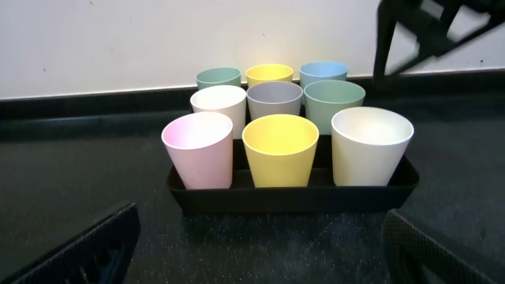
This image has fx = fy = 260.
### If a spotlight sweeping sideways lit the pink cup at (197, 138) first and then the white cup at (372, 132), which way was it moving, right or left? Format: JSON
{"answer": "right"}

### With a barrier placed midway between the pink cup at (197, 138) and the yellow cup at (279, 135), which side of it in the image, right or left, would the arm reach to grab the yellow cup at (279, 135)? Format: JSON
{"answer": "right"}

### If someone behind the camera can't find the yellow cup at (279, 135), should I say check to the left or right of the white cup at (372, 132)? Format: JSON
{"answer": "left"}

